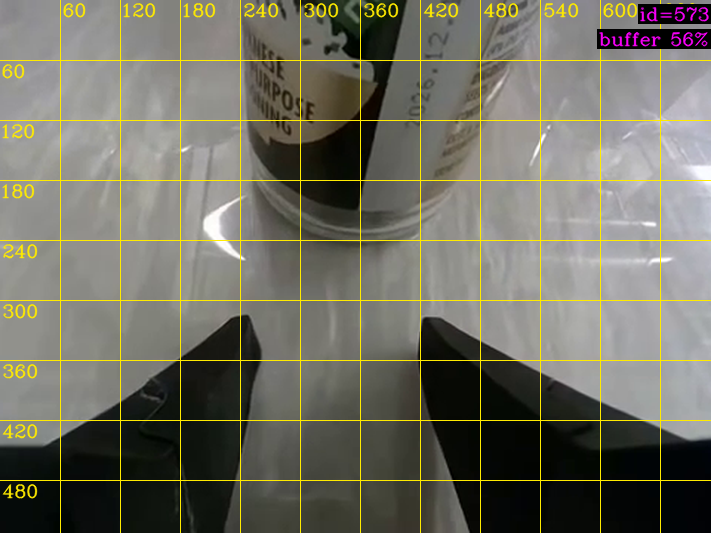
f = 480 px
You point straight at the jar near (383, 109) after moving 0.5 centimeters to the right and 5.2 centimeters up.
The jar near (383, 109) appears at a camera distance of 8.7 centimeters.
